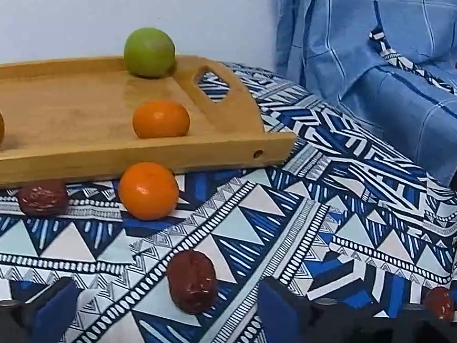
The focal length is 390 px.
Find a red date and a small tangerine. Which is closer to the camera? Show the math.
Red date: at (191, 281), depth ≈ 17.6 cm
Small tangerine: at (161, 120), depth ≈ 27.1 cm
Compare the depths: 17.6 < 27.1
Answer: red date
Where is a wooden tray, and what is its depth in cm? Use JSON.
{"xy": [68, 103], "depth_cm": 36.1}
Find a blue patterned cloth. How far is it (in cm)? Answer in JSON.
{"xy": [331, 182], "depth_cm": 29.2}
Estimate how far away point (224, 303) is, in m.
0.187
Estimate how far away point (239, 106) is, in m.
0.323
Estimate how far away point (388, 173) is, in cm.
33.0
